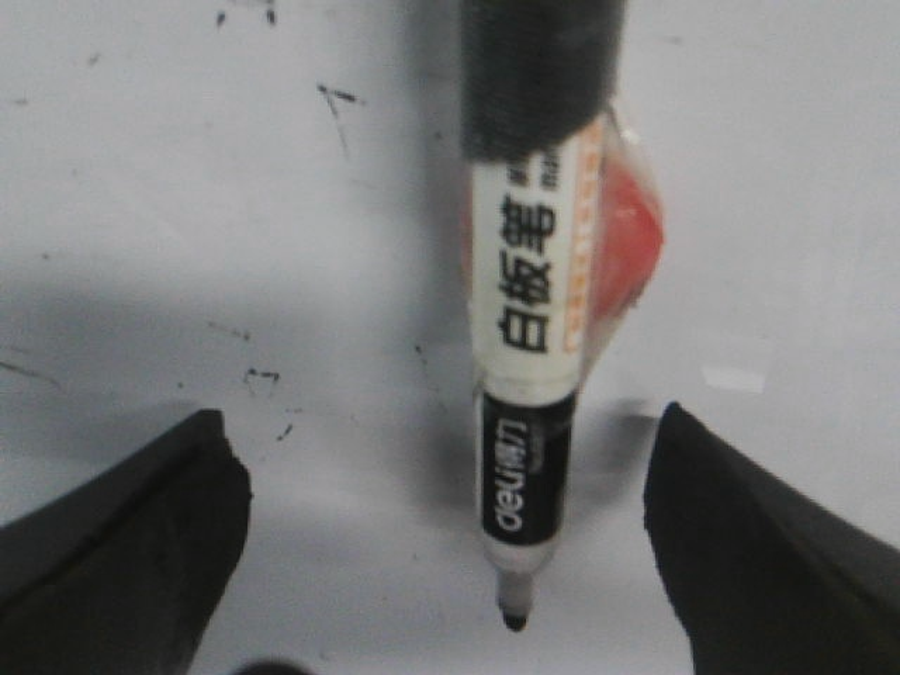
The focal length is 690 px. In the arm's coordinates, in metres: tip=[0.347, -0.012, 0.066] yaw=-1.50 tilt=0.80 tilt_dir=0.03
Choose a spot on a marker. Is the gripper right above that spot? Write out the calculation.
Marker: at (535, 353)
Where the gripper would land: (439, 524)
Error right in the image: about 0.008 m
Error up in the image: about 0.013 m
Image right, in the arm's axes = (cos(yaw), sin(yaw)) = (cos(-1.50), sin(-1.50)) = (0.071, -0.997)
Image up, in the arm's axes = (-sin(yaw), cos(yaw)) = (0.997, 0.071)
Move = error right * image right + error up * image up = 0.008 * (0.071, -0.997) + 0.013 * (0.997, 0.071) = (0.014, -0.007) m
Target = tip + move = (0.347, -0.012) + (0.014, -0.007) = (0.361, -0.019) m
Length of the move = sqrt(0.014^2 + (-0.007)^2) = 0.016 m
Lined up (within 0.02 m)? 0.016 < 0.02, so yes
